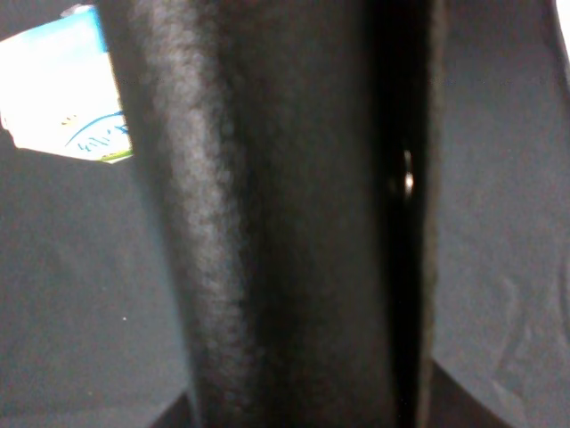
The actual distance between the spot at pixel (109, 209) and the spot at pixel (464, 322) is close to 218 millimeters.
Seen from the camera, the spot at pixel (123, 314) lies at a depth of 329 millimeters.
The spot at pixel (465, 272) sits 310 millimeters from the camera.
The spot at pixel (109, 209) lies at roughly 326 millimeters from the camera.
